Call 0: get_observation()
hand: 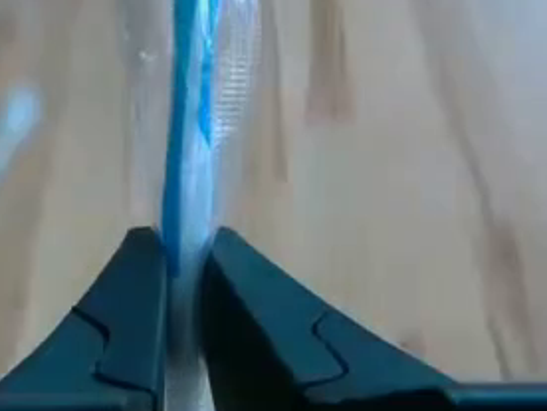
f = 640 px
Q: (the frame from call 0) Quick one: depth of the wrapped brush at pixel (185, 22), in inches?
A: roughly 3.7 in
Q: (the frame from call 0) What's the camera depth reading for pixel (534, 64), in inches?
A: roughly 16.7 in
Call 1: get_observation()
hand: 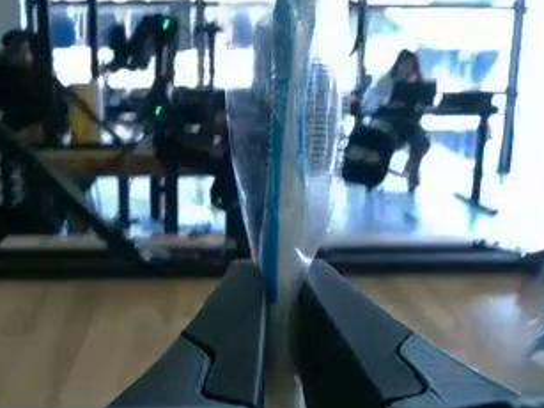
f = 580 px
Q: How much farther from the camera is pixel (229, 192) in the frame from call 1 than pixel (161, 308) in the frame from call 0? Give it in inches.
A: 25.7 in
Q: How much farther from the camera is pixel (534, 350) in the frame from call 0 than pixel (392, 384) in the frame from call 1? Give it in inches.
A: 10.3 in
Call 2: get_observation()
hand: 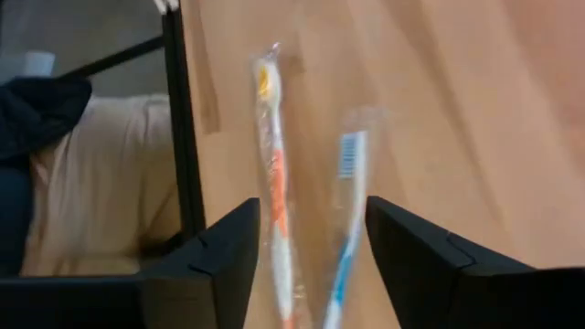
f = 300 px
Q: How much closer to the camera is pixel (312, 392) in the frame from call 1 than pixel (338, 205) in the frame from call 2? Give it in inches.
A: 3.9 in
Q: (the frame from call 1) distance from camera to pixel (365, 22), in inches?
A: roughly 176.3 in
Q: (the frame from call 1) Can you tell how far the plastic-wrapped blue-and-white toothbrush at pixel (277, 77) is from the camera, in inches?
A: roughly 3.9 in
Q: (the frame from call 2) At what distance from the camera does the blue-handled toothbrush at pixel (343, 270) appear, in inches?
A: roughly 6.9 in
